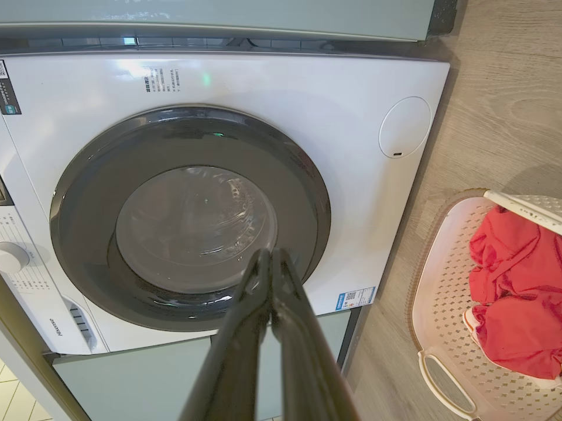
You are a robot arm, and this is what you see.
Prompt: Determine the distance from the spot at pixel (220,296) to the spot at pixel (113,149). (in mm) Digits only.
Response: 385

Prompt: Roughly how far is the spot at pixel (431,345) from the spot at pixel (95,42) in the actual scene? (in mm) Digits only.
Response: 700

Prompt: Find the distance between the spot at pixel (113,149) and the camera. (in mm) Digits only.
Response: 403

Prompt: Tell me the distance between the spot at pixel (45,173) and the spot at pixel (71,294). (in mm) Digits only.
Response: 258

Prompt: What distance is the spot at pixel (45,173) from the camera at? (in mm) Digits only.
Response: 425

